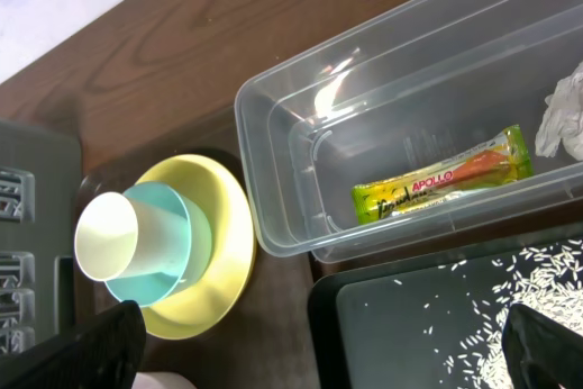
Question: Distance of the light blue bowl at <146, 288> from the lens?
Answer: 35.2 cm

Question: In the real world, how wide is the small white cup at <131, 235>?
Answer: 6.4 cm

